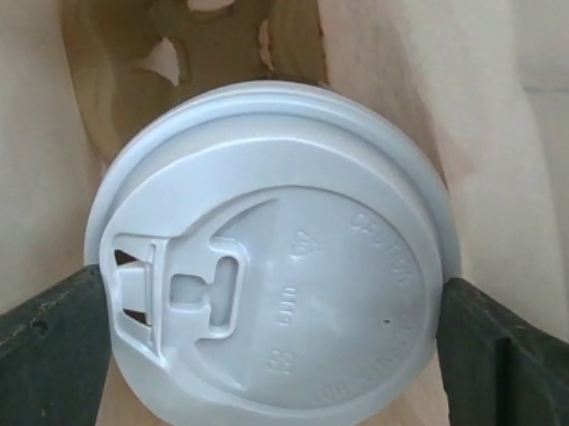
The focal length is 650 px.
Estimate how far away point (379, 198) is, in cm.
12.8
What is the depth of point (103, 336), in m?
0.139
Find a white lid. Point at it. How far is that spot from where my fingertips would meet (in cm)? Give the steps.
Where the fingertips would meet: pixel (273, 283), depth ≈ 14.9 cm
White lid: pixel (272, 239), depth ≈ 13.4 cm
Ahead = object depth - fingertip depth = 13.4 - 14.9 = -1.5 cm
Right of the fingertips ≈ 0.0 cm
Down from the fingertips ≈ -1.1 cm
Distance = √(ahead² + right² + down²) = √((-1.5)² + 0.0² + (-1.1)²) = 1.9 cm
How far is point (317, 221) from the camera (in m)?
0.132
